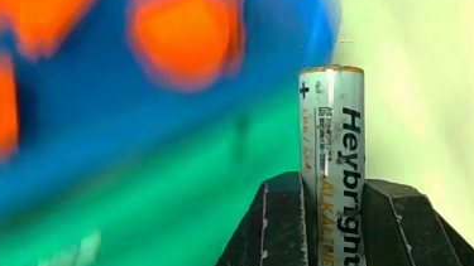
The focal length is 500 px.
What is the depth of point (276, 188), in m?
0.097
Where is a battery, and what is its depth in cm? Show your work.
Position in the image: (331, 180)
Opposite edges: (307, 184), (363, 183)
Size in pixels = √((363 − 307)² + (184 − 183)²) = 56 px
Physical size ≈ 1.2 cm
Depth = focal length × physical size / size in pixels = 500 × 1.2 / 56 = 10.7 cm
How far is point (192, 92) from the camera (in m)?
0.179
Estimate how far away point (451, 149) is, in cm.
27.2
